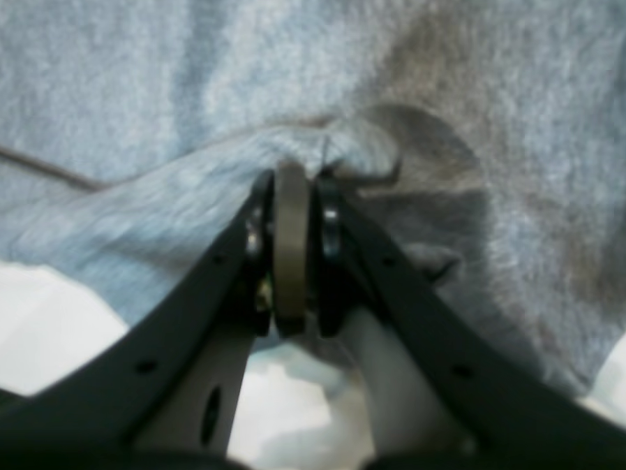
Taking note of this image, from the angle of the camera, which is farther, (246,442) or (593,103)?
(246,442)

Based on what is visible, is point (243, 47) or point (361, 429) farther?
point (361, 429)

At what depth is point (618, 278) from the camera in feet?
0.401

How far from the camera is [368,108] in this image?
0.413 feet

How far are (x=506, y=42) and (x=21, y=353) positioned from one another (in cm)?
28.9

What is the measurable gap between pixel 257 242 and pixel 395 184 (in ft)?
0.193

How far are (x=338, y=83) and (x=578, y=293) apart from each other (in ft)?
0.340

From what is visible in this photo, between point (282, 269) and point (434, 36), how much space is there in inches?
3.61

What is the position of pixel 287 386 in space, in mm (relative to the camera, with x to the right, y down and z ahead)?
(-12, 73, 185)

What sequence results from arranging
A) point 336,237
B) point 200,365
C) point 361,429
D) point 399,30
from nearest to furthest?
point 200,365, point 336,237, point 399,30, point 361,429

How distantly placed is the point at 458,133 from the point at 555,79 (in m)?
0.029

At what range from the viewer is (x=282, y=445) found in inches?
7.72

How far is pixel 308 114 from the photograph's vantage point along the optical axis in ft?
0.428

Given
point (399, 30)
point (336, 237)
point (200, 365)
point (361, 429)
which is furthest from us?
point (361, 429)

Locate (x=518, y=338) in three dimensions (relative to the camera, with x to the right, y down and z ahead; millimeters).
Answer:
(68, 34, 129)

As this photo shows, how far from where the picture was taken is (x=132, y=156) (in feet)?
0.498

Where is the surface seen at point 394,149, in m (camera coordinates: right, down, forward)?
(0.026, -0.028, 0.125)

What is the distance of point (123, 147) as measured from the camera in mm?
151

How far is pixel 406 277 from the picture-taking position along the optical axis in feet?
0.256

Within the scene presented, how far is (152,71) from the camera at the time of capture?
0.140m

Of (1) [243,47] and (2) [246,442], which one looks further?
(2) [246,442]

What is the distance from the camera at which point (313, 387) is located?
0.182 metres
